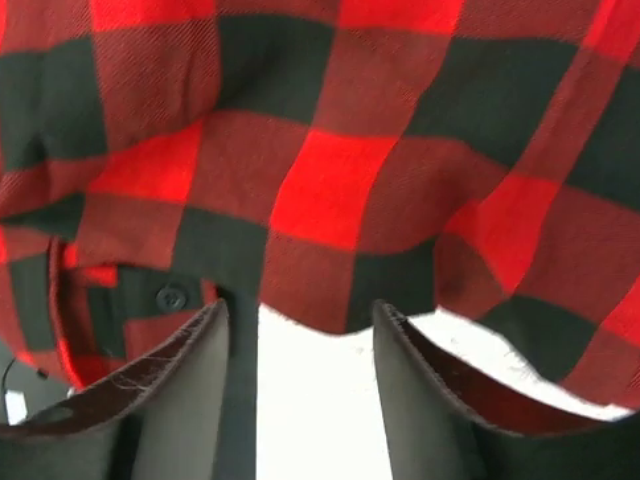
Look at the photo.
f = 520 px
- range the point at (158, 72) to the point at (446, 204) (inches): 3.8
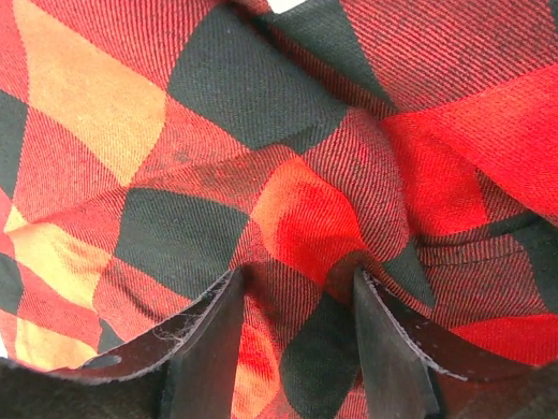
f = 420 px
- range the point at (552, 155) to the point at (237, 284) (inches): 3.6
